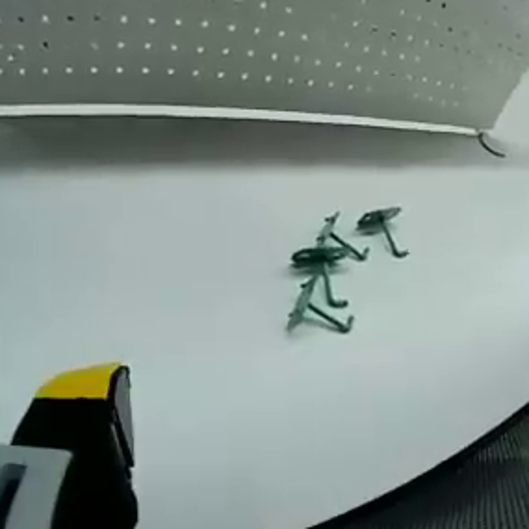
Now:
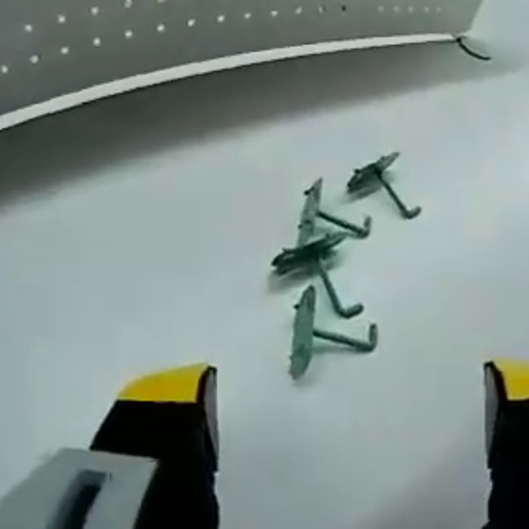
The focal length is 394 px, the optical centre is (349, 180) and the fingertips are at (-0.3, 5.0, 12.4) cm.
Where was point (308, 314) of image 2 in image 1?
[308, 293]
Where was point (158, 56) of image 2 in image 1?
[222, 96]
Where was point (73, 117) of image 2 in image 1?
[152, 124]
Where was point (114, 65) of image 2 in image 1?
[185, 94]
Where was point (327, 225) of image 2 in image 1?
[336, 244]
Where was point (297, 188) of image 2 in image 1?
[320, 216]
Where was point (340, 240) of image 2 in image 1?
[343, 256]
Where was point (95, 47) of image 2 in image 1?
[169, 75]
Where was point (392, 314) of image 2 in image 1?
[369, 314]
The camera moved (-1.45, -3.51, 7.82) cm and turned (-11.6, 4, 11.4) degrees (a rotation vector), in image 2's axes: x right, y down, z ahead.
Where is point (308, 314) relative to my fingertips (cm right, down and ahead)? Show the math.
Same point in image 1: (308, 293)
Lens distortion: small
With the camera's turn undone = (308, 293) rotated by (11.6, -4, -11.4) degrees = (297, 220)
Parallax in y = 220 - 314 = -94 px
Pixels from centre = 220 - 180 = 40 px
Depth = (focal length * move down - pixels from centre * move ahead) / parallax = (394 * (-3.51) - 40 * 7.82) / (-94) = (-1382.94 - 312.8) / (-94) = -1695.74 / (-94) = 18.0 cm
Right of the camera: about -2.0 cm
Down from the camera: about 6.4 cm
From the fingertips = (right, down, depth) - fingertips = (-2.0, 6.4, 18.0) - (-0.3, 5.0, 12.4) = (-1.7, 1.4, 5.6) cm
Between the fingers? no
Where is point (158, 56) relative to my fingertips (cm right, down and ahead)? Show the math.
Same point in image 1: (222, 96)
Lens distortion: too large to triangulate
Depth: about 27.8 cm
Right of the camera: about -15.3 cm
Down from the camera: about -9.9 cm
From the fingertips = (right, down, depth) - fingertips = (-15.3, -9.9, 27.8) - (-0.3, 5.0, 12.4) = (-15.0, -14.9, 15.4) cm
Between the fingers? no
